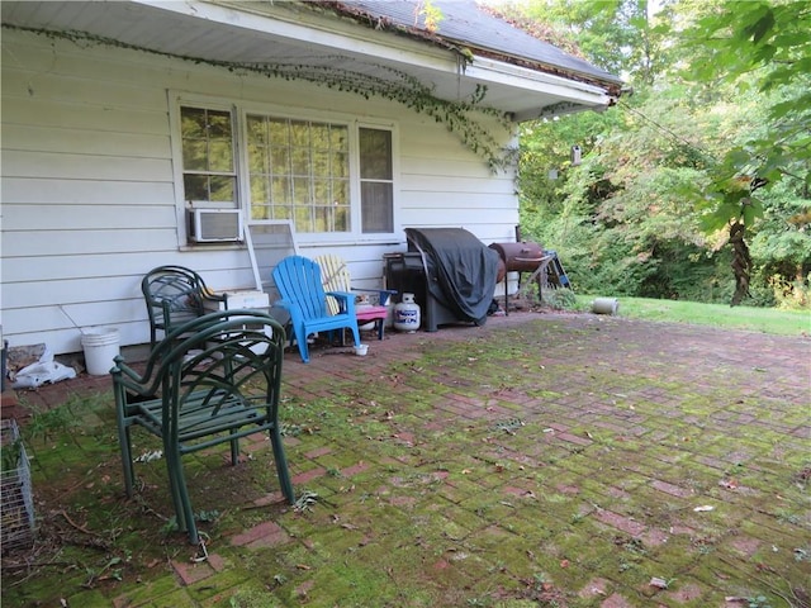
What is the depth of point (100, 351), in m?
4.25
